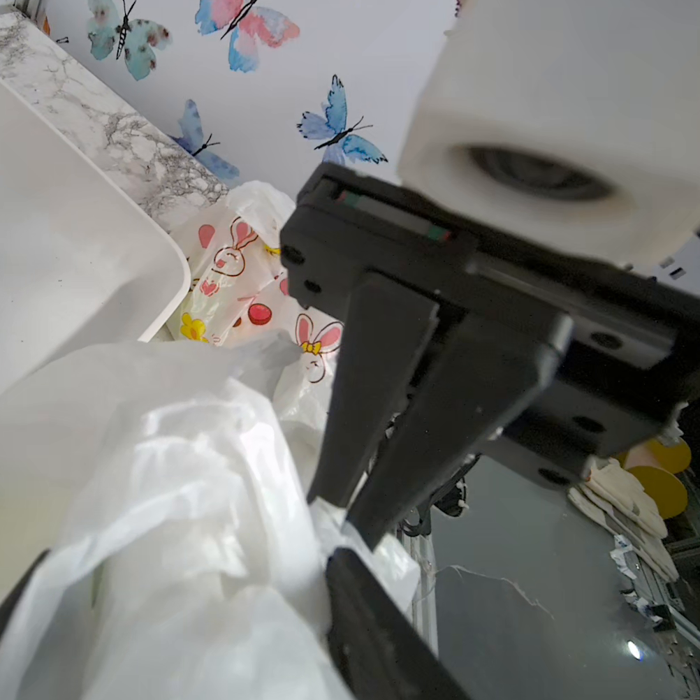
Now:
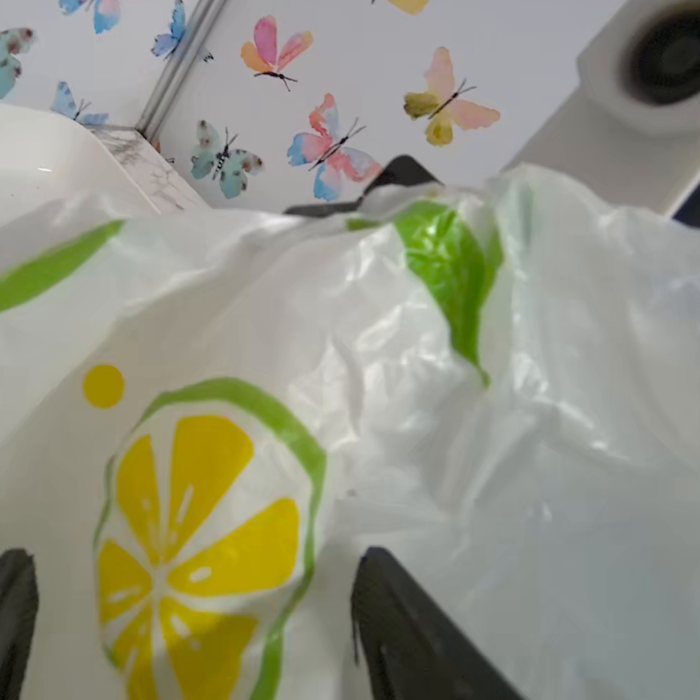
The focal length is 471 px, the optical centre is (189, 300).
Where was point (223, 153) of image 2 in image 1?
[123, 25]
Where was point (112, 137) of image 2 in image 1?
out of view
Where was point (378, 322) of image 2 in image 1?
moved
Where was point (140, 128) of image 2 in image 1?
[19, 4]
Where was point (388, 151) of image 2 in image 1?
[303, 11]
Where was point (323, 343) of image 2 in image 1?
moved
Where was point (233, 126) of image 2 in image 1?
out of view
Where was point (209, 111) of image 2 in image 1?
out of view
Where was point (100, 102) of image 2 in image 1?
out of view
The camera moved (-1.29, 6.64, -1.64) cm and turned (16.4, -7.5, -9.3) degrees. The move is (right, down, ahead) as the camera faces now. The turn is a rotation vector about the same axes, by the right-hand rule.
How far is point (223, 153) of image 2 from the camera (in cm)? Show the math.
Match in image 1: (123, 25)
Lens distortion: small, but non-square pixels can throw off triangulation
Depth by eye ≈ 86.8 cm
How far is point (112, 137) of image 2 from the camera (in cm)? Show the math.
Match in image 1: out of view, so can't triangulate
Depth by eye ≈ 76.5 cm
